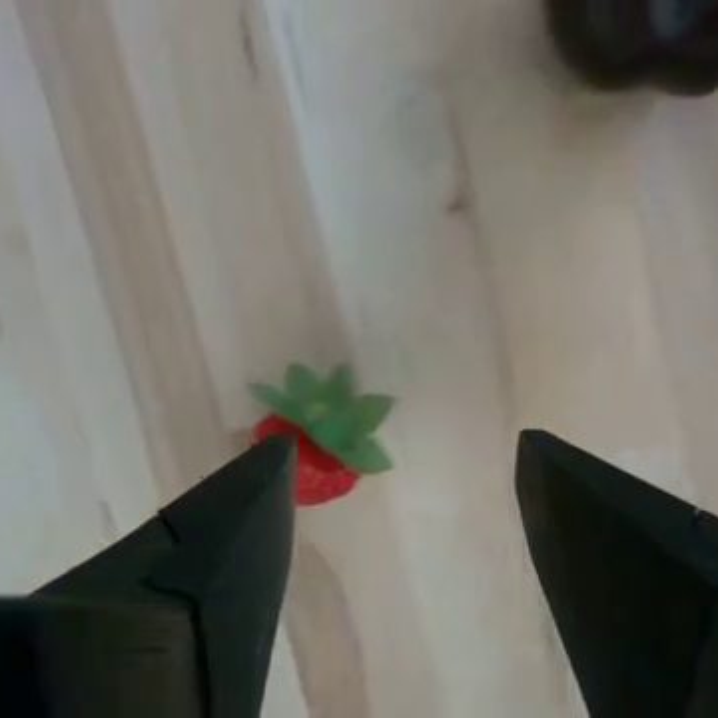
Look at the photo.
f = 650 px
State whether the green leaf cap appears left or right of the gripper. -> Left
